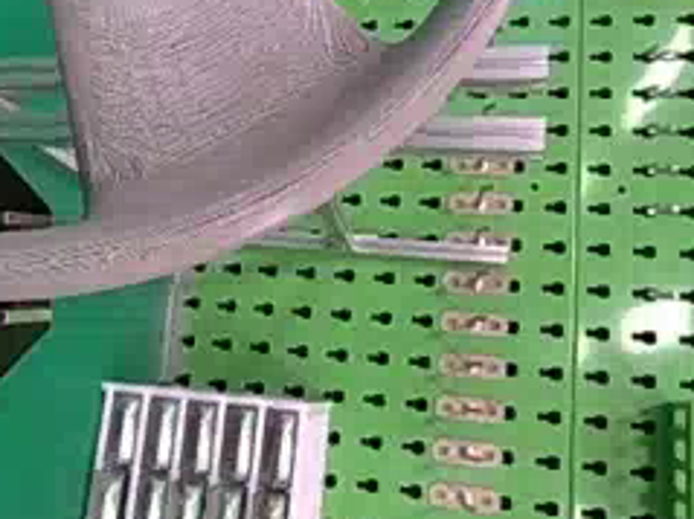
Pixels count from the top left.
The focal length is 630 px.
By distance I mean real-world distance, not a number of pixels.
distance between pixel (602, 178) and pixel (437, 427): 38 cm.
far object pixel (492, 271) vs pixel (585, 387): Pixel (492, 271).
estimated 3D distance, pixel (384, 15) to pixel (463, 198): 29 cm.
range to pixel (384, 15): 89 cm.
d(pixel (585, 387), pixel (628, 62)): 43 cm.
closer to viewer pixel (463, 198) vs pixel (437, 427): Pixel (437, 427).
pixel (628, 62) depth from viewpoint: 84 cm.
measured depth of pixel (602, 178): 81 cm.
